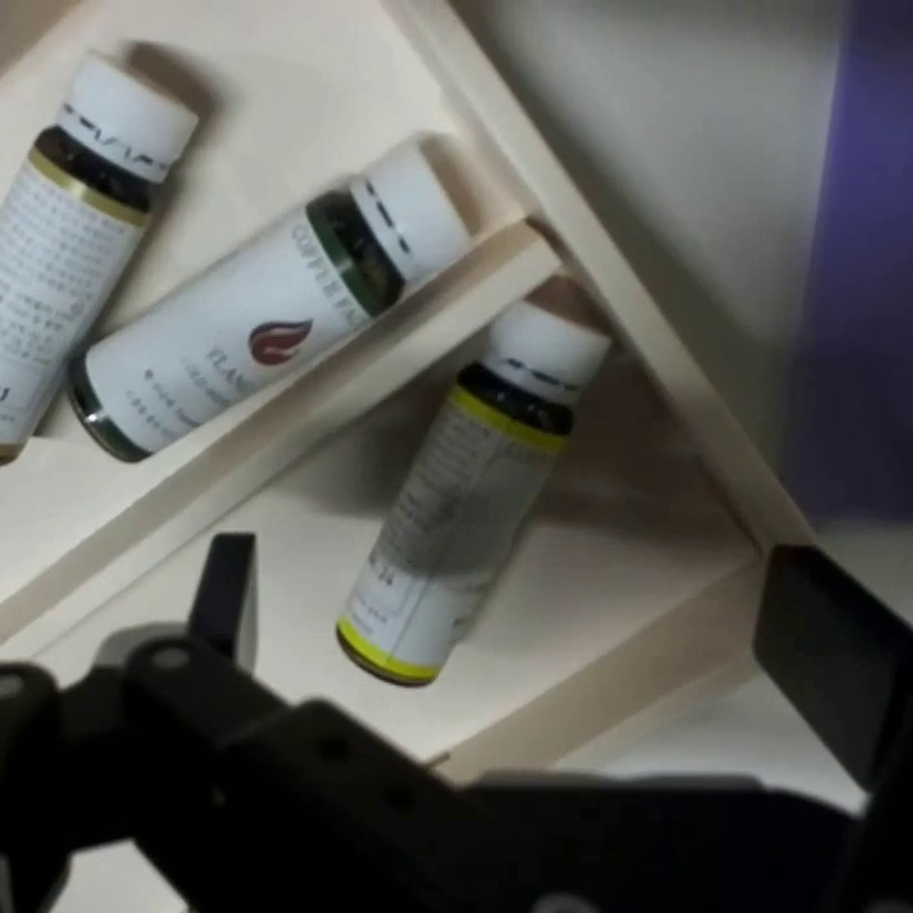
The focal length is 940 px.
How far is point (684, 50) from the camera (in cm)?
16.7
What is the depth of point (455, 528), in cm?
17.5
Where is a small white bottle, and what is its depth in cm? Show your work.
Pixel: (502, 427)
Endpoints: (376, 674), (558, 316)
Size in the image = sqrt((558 - 376)^2 + (674 - 316)^2) = 402 px
Actual size: about 7.7 cm
Distance from the camera = focal length * actual size / size in the image = 940 * 7.7 / 402 = 18.0 cm
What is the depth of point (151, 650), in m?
0.12
